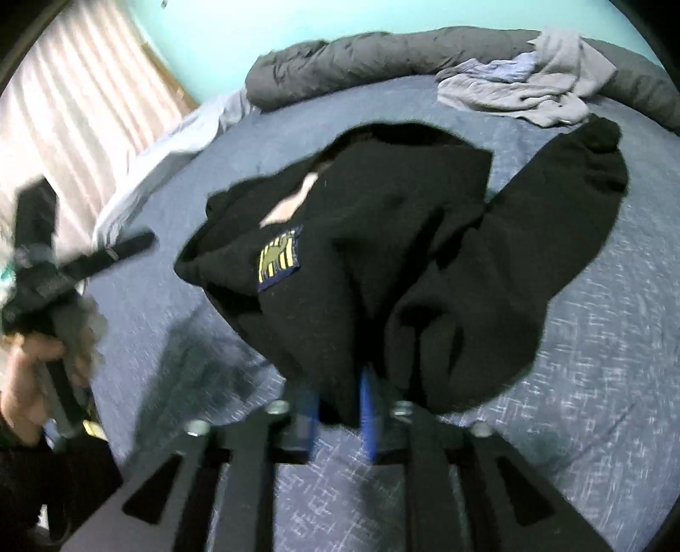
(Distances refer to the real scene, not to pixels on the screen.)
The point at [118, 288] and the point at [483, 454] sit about 59.4 cm from each other.
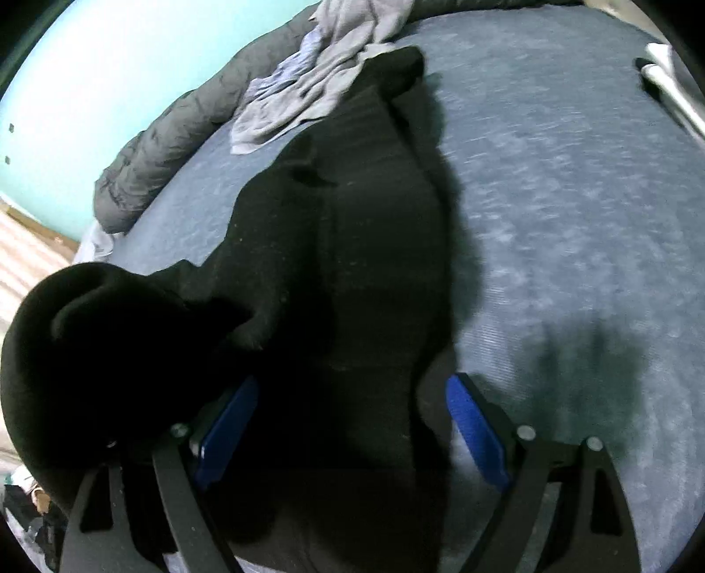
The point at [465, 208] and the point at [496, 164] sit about 4.7 cm from each other.
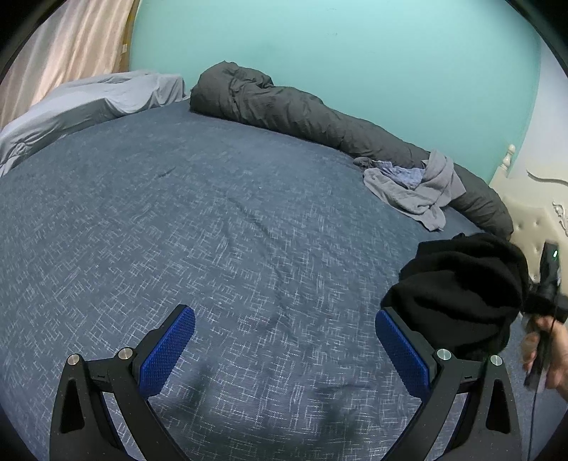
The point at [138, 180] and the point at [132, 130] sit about 34.4 cm from each other.
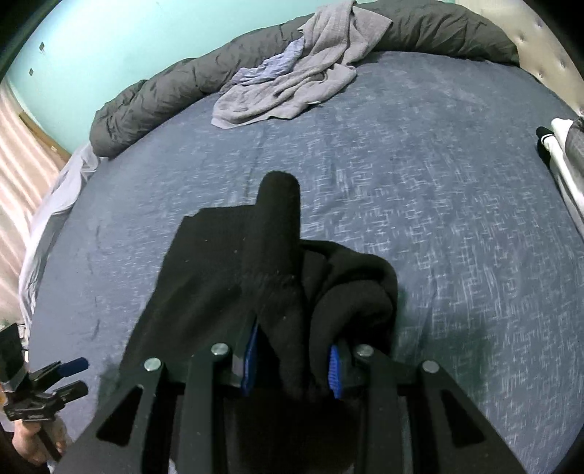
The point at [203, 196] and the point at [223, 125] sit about 23.5 cm from each other.
